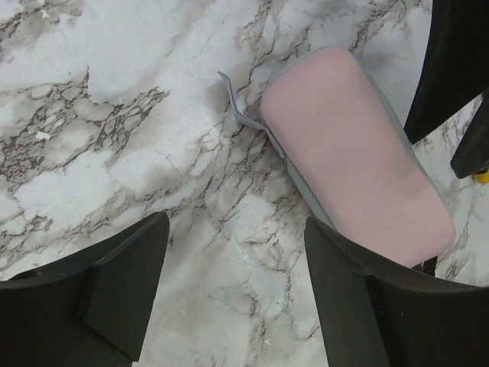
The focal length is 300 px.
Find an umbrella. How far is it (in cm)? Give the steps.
Location: (351, 146)
Edge pixels: (302, 193), (396, 116)
Apparent size = √((396 − 302)² + (193 − 116)²) = 122 px
True size ≈ 8.9 cm
Distance = focal length × true size ÷ apparent size = 300 × 8.9 ÷ 122 = 21.9 cm
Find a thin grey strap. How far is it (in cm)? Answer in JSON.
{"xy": [241, 116], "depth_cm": 24.9}
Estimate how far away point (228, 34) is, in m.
0.25
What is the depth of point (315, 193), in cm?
22.3
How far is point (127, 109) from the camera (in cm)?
22.0
